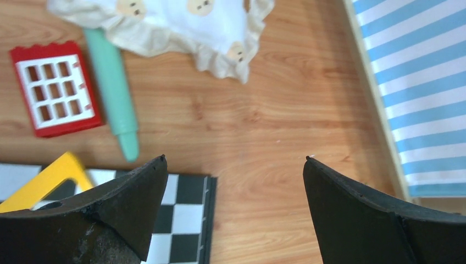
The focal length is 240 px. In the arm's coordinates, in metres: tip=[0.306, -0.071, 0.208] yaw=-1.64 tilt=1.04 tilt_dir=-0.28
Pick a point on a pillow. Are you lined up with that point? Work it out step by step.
Pillow: pixel (207, 28)
Going straight down, the gripper lands at: (187, 161)
Gap right in the image ≈ 0.011 m
Gap up in the image ≈ 0.169 m
Image right, in the arm's axes = (cos(yaw), sin(yaw)) = (cos(-1.64), sin(-1.64)) = (-0.069, -0.998)
Image up, in the arm's axes = (-sin(yaw), cos(yaw)) = (0.998, -0.069)
Move = gap right × image right + gap up × image up = 0.011 × (-0.069, -0.998) + 0.169 × (0.998, -0.069) = (0.168, -0.023) m
Goal = tip + move = (0.306, -0.071) + (0.168, -0.023) = (0.474, -0.094) m
Distance to move = √(0.168² + (-0.023)²) = 0.170 m
Lined up (within 0.02 m)? 0.170 ≥ 0.02, so no
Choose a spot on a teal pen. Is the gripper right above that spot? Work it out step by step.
Teal pen: pixel (105, 55)
Going straight down, the gripper lands at: (187, 161)
Gap right in the image ≈ -0.106 m
Gap up in the image ≈ 0.122 m
Image right, in the arm's axes = (cos(yaw), sin(yaw)) = (cos(-1.64), sin(-1.64)) = (-0.069, -0.998)
Image up, in the arm's axes = (-sin(yaw), cos(yaw)) = (0.998, -0.069)
Move = gap right × image right + gap up × image up = -0.106 × (-0.069, -0.998) + 0.122 × (0.998, -0.069) = (0.129, 0.097) m
Goal = tip + move = (0.306, -0.071) + (0.129, 0.097) = (0.435, 0.026) m
Distance to move = √(0.129² + 0.097²) = 0.161 m
Lined up (within 0.02 m)? 0.161 ≥ 0.02, so no
